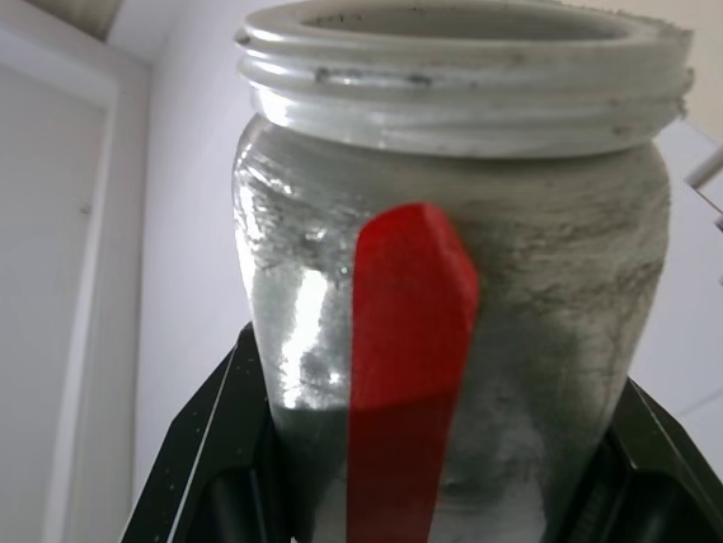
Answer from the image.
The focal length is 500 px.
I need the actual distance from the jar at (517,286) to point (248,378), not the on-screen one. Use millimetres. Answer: Around 39 millimetres.
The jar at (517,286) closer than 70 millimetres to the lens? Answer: yes
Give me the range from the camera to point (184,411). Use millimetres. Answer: Maybe 67 millimetres.
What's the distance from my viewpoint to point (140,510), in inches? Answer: Roughly 2.3 inches from the viewpoint.
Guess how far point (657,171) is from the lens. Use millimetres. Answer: Point (657,171) sits about 58 millimetres away.
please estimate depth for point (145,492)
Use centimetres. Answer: About 5.9 centimetres from the camera.
